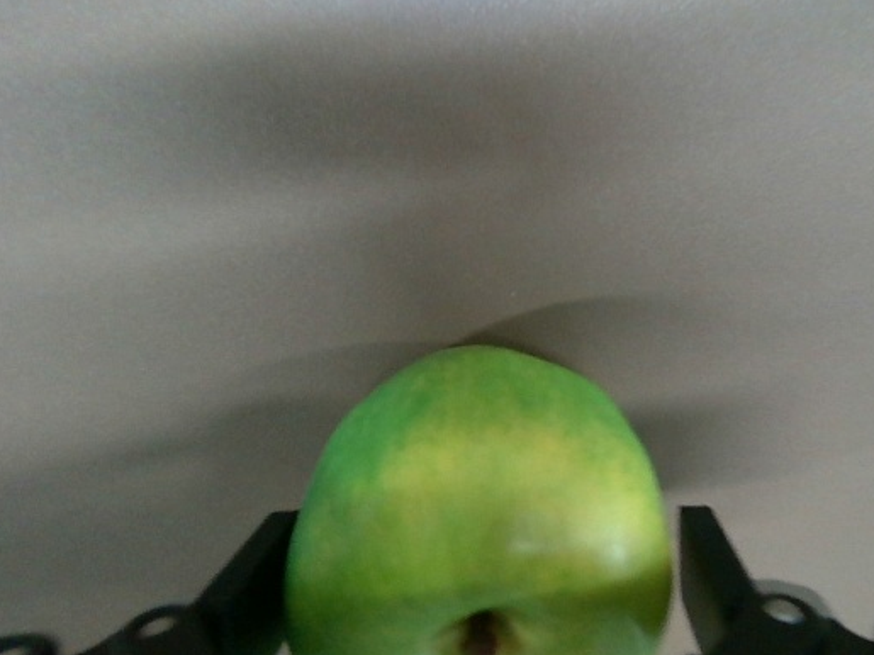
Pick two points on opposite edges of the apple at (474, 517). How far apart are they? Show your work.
Real size ≈ 6.8 cm
Opposite edges: (299, 517), (664, 517)
Size in pixels = 664 - 299 = 365 px
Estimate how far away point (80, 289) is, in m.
0.150
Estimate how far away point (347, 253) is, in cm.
15.0
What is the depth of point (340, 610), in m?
0.109
